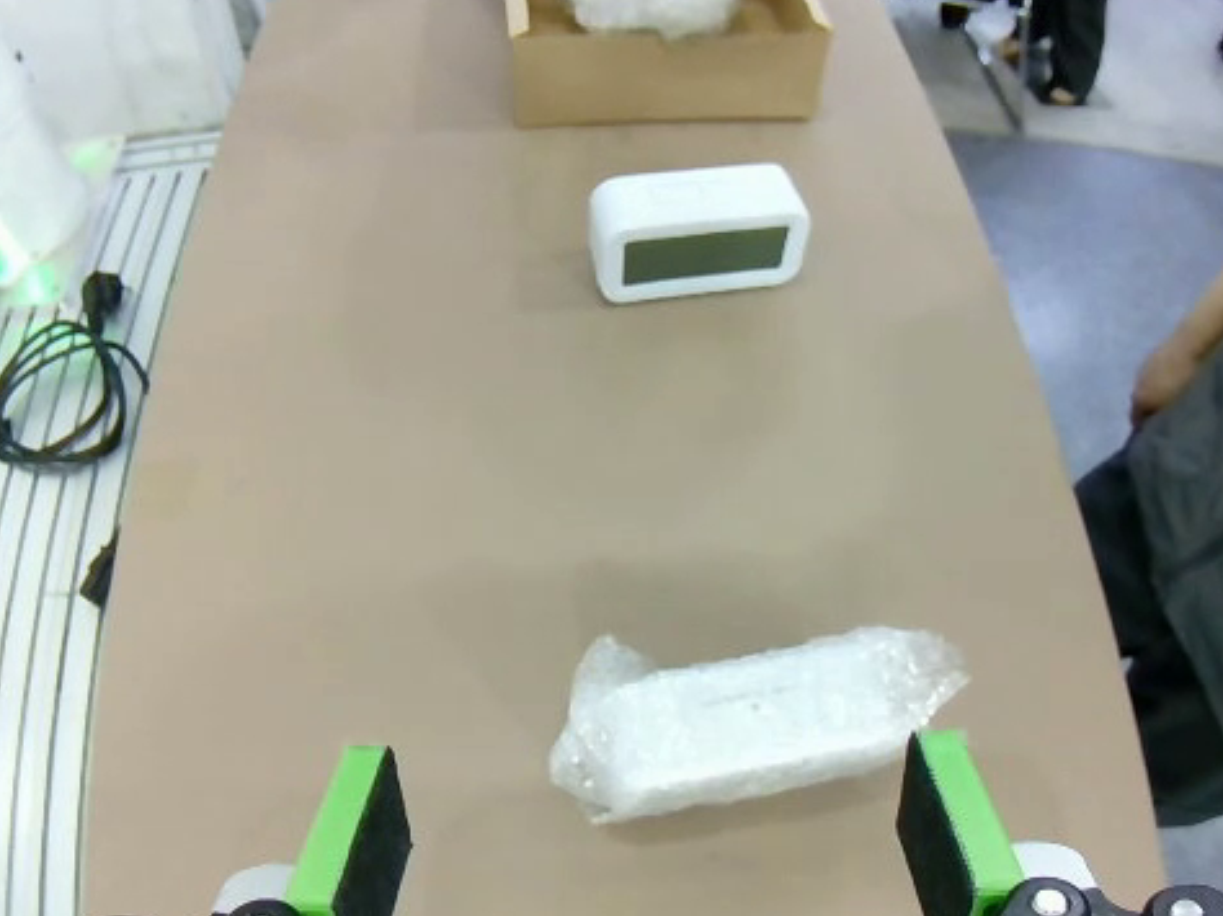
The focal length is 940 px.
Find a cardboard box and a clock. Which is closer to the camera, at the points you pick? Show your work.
Cardboard box: at (754, 70), depth ≈ 66.7 cm
Clock: at (703, 230), depth ≈ 56.6 cm
Depths: 56.6 < 66.7
Answer: clock
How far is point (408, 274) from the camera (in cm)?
61.7
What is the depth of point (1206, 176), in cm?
215.6
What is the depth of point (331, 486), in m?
0.537
